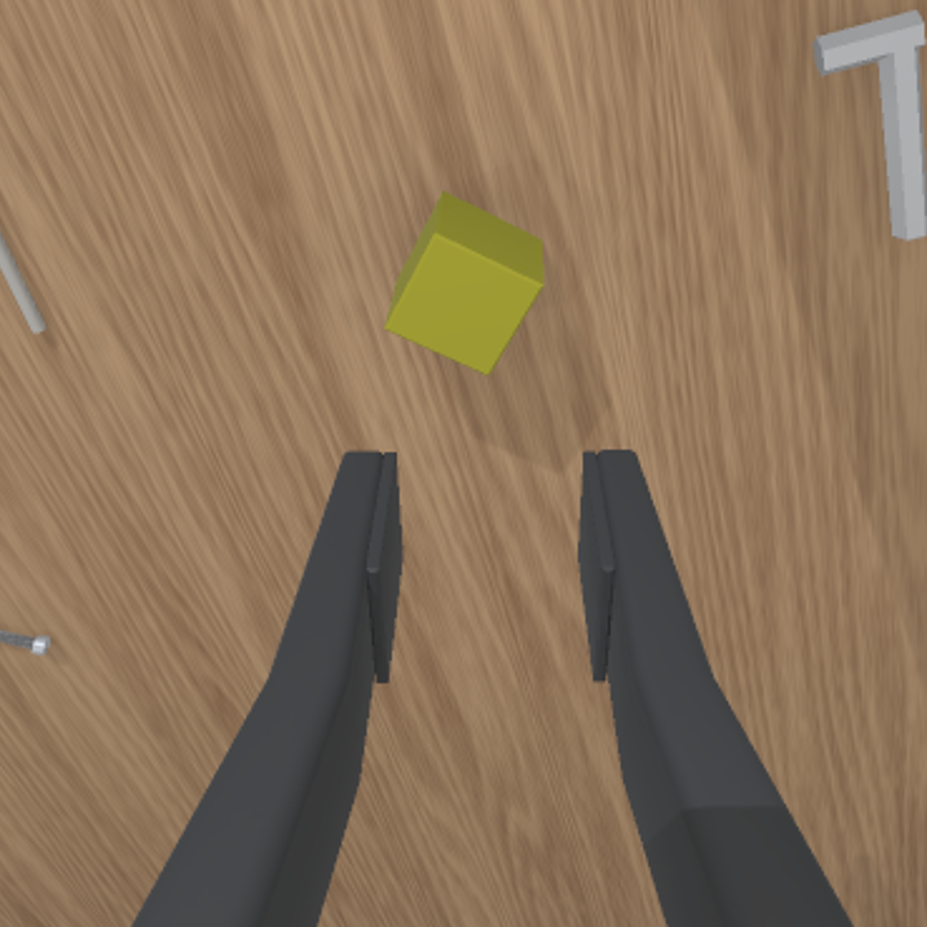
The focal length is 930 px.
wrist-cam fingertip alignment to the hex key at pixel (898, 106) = Right 9.4 centimetres; up 1.0 centimetres.
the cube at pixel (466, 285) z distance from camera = 21.5 centimetres.
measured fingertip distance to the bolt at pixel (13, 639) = 27.6 centimetres.
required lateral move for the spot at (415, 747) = Left.
